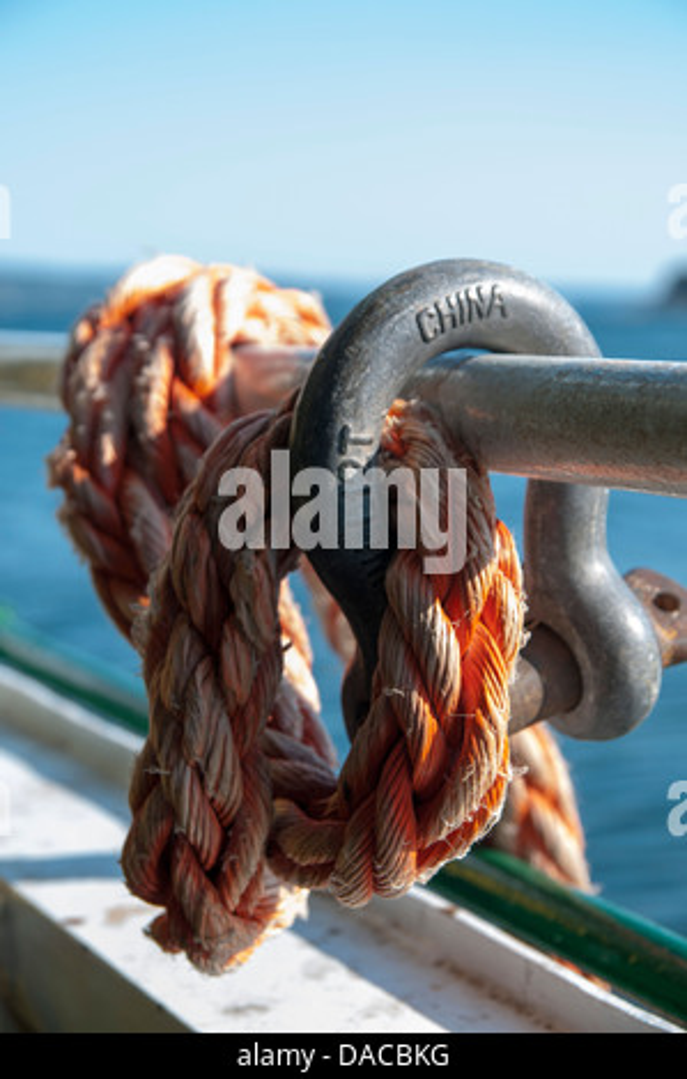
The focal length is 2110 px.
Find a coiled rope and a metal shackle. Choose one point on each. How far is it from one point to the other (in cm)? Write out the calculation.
Coiled rope: pixel (251, 637), depth ≈ 79.5 cm
Metal shackle: pixel (552, 508), depth ≈ 83.0 cm
Offset in the image plane ≈ 12.7 cm
Depth offset = 83.0 - 79.5 = 3.5 cm
Distance = sqrt(offset in the image plane^2 + depth offset^2) = sqrt(12.7^2 + 3.5^2) = 13.2 cm
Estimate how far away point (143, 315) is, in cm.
104.7
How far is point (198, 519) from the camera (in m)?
0.815
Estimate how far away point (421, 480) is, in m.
0.763
